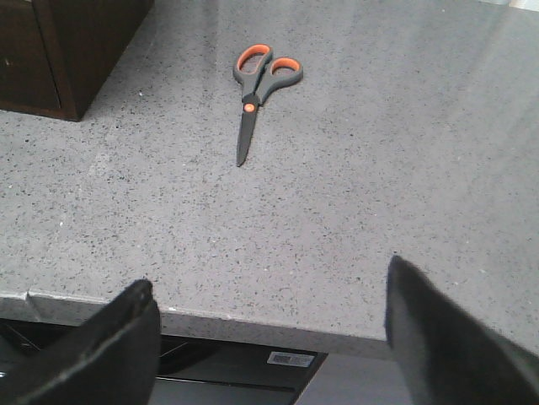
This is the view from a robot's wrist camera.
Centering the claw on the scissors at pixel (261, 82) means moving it 0.5 inches to the left and 0.9 inches up.
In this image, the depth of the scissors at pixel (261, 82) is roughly 18.1 inches.
